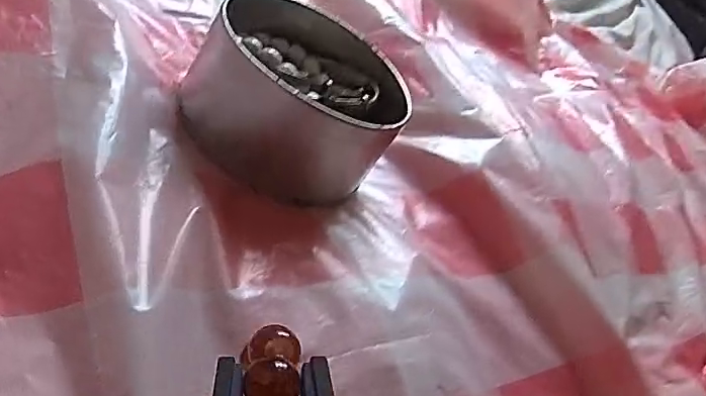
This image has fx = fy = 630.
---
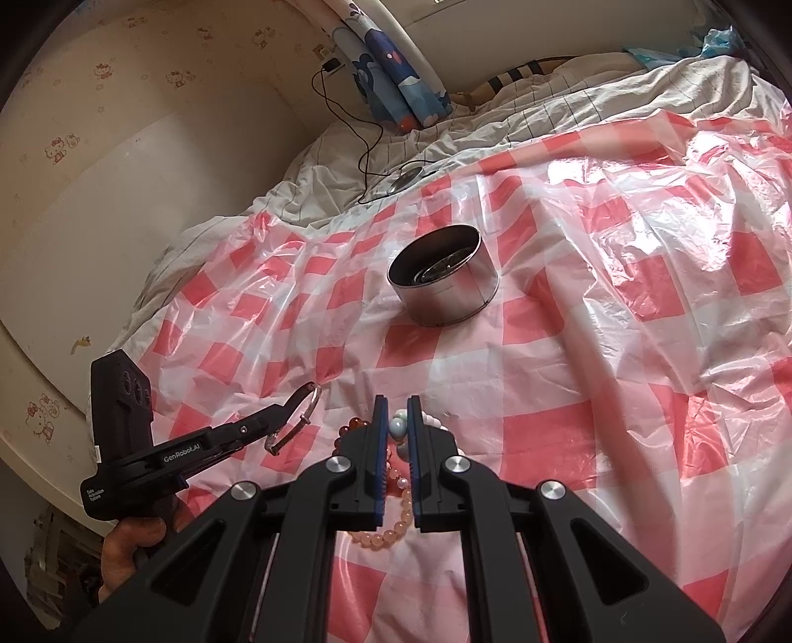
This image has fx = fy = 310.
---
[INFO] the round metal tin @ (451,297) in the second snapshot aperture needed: 3.5 inches
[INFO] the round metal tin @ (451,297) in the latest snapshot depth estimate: 10.0 inches
